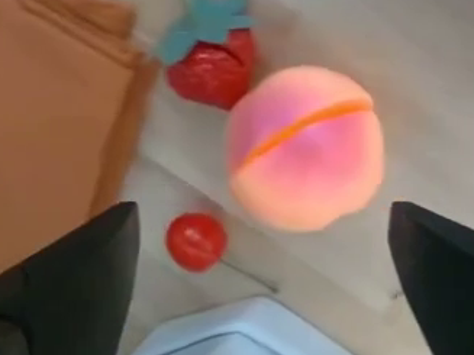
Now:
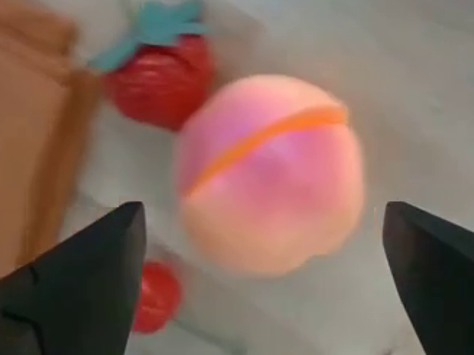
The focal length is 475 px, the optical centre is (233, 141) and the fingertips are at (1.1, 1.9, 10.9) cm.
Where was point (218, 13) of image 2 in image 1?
[262, 5]
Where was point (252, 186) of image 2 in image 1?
[292, 164]
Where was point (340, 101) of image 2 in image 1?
[367, 91]
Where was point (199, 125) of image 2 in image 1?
[247, 109]
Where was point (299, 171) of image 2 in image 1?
[331, 153]
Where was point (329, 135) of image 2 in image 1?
[357, 122]
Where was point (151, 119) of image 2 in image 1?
[205, 100]
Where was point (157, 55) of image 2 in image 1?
[211, 50]
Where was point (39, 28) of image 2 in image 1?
[104, 15]
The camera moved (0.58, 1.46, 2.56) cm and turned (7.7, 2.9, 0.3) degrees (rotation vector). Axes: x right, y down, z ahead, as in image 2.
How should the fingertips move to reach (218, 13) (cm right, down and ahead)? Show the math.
Same point in image 1: (262, 5)
Lens distortion: small
Without the rotation = (262, 5) rotated by (-7.7, -2.9, -0.3) degrees = (237, 72)
Disparity in y = 72 - 13 = 59 px
Pixels from centre = 72 - 141 = -69 px
Depth = (focal length × move down - pixels from centre × move ahead) / disparity = (475 × 1.46 - (-69) × 2.56) / 59 = (693.5 - (-176.64)) / 59 = 870.14 / 59 = 14.7 cm
Right of the camera = (x - centre x) × depth / focal length = (218 - 233) × 14.7 / 475 = -0.5 cm
Down from the camera = (y - centre y) × depth / focal length = (13 - 141) × 14.7 / 475 = -4.0 cm
Offset = (right, down, depth) - fingertips = (-0.5, -4.0, 14.7) - (1.1, 1.9, 10.9) = (-1.6, -5.9, 3.8) cm
Is that point where the fingertips would close? no
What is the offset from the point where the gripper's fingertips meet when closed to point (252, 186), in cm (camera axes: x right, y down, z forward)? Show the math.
Same point in image 1: (292, 164)
Lens distortion: small
Without the rotation = (292, 164) rotated by (-7.7, -2.9, -0.3) degrees = (269, 228)
Disparity in y = 228 - 186 = 42 px
Pixels from centre = 228 - 141 = 87 px
Depth = (focal length × move down - pixels from centre × move ahead) / disparity = (475 × 1.46 - 87 × 2.56) / 42 = (693.5 - 222.72) / 42 = 470.78 / 42 = 11.2 cm
Right of the camera = (x - centre x) × depth / focal length = (252 - 233) × 11.2 / 475 = 0.4 cm
Down from the camera = (y - centre y) × depth / focal length = (186 - 141) × 11.2 / 475 = 1.1 cm
Offset = (right, down, depth) - fingertips = (0.4, 1.1, 11.2) - (1.1, 1.9, 10.9) = (-0.7, -0.8, 0.3) cm
Is that point where the fingertips would close? maybe
